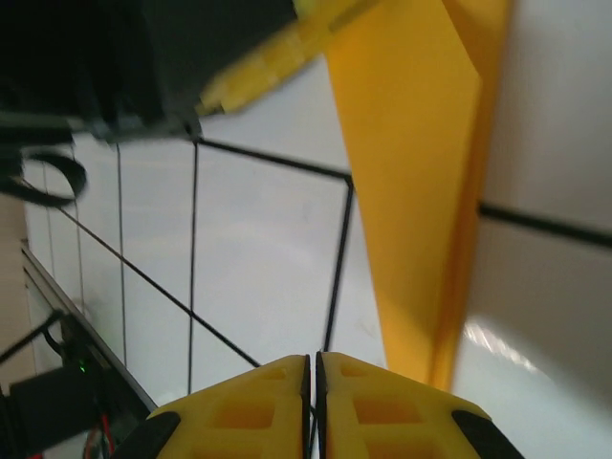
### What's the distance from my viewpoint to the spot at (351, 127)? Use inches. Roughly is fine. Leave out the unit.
5

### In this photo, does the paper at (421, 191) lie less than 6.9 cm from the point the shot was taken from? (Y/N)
N

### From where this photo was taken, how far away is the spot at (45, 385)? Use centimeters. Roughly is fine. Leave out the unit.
32

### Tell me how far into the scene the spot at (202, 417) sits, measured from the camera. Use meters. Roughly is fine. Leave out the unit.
0.06

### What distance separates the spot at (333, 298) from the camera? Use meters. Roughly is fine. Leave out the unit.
0.14

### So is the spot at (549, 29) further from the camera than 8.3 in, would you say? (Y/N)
N

